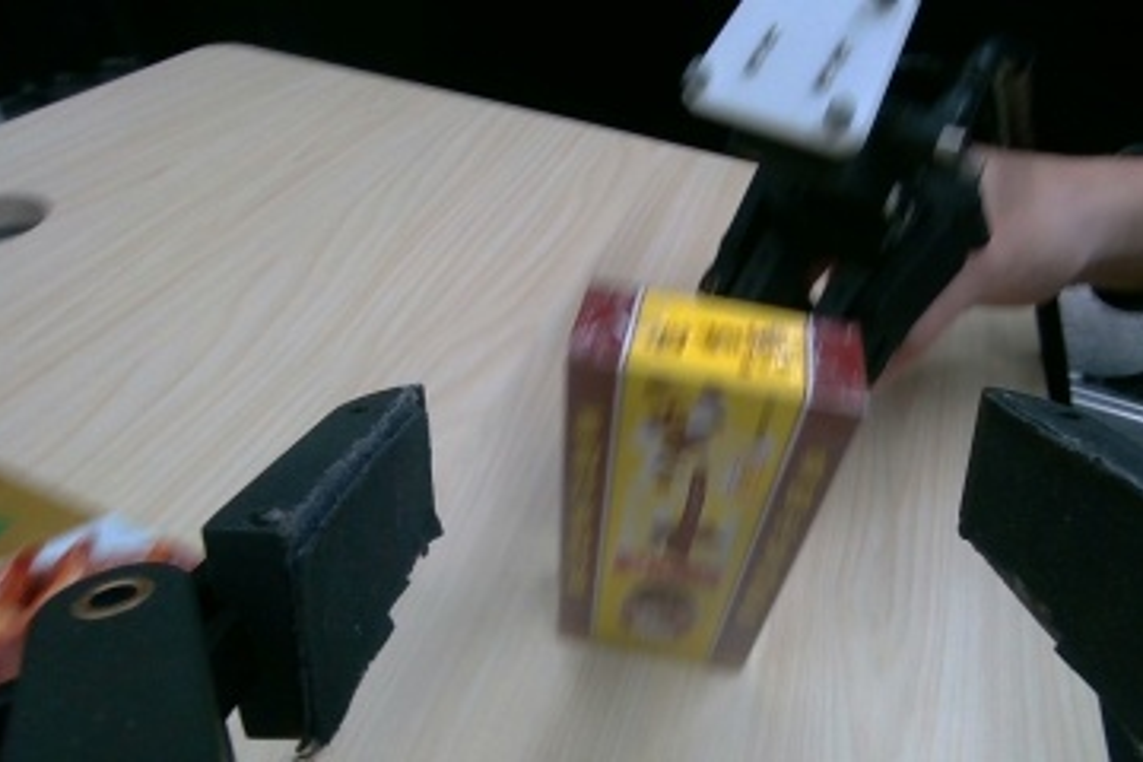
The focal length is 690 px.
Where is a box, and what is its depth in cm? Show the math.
Location: (715, 404)
Endpoints: (567, 454), (820, 497)
Apparent size = sqrt((820 - 567)^2 + (497 - 454)^2) = 257 px
Physical size ≈ 5.8 cm
Depth = focal length * physical size / apparent size = 690 * 5.8 / 257 = 15.6 cm
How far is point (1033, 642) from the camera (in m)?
0.230
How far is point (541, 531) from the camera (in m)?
0.243
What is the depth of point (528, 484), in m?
0.257
